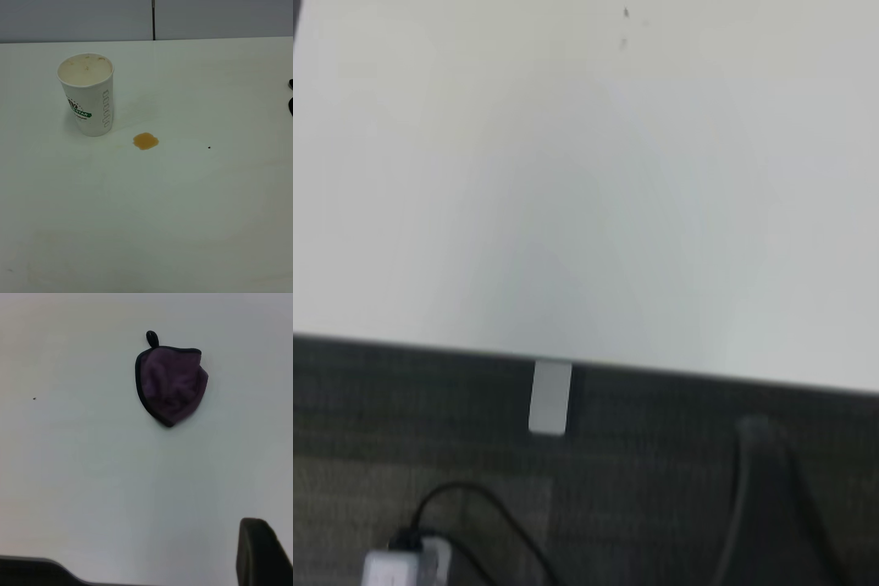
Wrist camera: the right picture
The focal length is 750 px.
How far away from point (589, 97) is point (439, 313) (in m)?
0.173

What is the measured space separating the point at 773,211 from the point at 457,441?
845mm

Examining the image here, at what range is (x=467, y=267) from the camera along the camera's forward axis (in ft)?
1.557

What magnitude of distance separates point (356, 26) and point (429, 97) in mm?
73

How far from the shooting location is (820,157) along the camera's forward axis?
0.480 metres

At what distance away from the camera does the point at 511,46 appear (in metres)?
0.510

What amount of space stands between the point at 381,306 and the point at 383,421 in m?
0.794

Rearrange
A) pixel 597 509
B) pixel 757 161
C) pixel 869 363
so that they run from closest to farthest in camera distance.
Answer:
pixel 869 363
pixel 757 161
pixel 597 509

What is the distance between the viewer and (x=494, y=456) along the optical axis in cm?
118.7

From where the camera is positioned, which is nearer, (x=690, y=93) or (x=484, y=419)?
(x=690, y=93)

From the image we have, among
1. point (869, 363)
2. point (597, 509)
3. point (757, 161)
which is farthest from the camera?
point (597, 509)

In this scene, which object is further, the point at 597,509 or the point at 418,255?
the point at 597,509

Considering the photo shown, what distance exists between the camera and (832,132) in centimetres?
48.4

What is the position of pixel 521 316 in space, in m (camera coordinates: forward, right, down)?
(0.465, -0.040, 0.015)

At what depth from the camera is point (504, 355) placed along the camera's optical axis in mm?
470

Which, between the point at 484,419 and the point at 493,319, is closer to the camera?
the point at 493,319

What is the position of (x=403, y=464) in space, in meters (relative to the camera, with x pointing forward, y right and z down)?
(1.195, -0.286, 0.271)

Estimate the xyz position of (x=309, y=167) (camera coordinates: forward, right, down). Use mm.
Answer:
(496, -178, -81)

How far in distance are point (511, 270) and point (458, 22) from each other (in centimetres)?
17.8

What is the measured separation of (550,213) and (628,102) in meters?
0.092

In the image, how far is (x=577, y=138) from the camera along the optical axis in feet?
1.613

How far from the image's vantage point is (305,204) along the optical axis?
490 mm

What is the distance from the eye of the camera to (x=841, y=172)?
0.477 metres
